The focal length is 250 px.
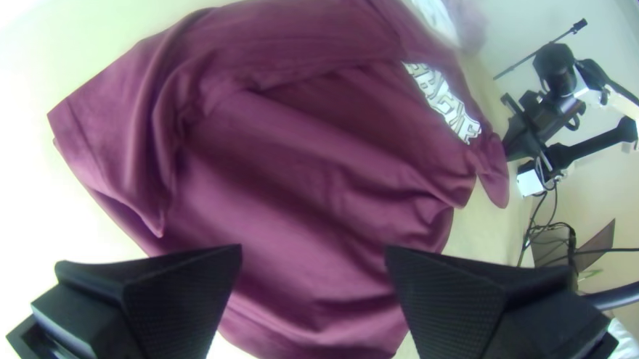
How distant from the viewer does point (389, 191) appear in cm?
22.8

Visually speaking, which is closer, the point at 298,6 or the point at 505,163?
the point at 298,6

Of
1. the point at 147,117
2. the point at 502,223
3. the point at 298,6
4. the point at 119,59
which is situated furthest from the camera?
the point at 502,223

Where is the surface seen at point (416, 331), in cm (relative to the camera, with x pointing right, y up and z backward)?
(3.8, -5.8, -7.8)

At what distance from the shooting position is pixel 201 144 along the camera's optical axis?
16.6cm

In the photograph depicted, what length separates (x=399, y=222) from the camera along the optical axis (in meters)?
0.220

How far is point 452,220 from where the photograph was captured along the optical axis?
9.86 inches

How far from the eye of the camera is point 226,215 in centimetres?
15.6

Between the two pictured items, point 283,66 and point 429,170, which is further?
point 429,170

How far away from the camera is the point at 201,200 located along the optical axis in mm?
152

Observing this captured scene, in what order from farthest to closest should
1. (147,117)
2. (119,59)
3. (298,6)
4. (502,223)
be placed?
(502,223), (298,6), (119,59), (147,117)

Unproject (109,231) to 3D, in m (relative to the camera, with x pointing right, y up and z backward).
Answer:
(-0.141, -0.034, -0.121)

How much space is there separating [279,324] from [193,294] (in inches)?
3.96

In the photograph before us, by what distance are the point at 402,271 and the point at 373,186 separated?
0.443 ft

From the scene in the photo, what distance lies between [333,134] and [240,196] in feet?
0.321

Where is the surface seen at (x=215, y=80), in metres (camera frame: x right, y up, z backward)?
(-0.081, 0.079, -0.175)

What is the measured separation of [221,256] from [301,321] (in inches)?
3.79

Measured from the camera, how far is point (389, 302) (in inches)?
6.99

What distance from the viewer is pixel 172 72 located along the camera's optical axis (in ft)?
0.479

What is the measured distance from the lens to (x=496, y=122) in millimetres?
474

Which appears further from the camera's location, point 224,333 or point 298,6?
point 298,6

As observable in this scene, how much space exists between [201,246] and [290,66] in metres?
0.175

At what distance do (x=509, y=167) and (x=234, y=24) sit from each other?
0.566m
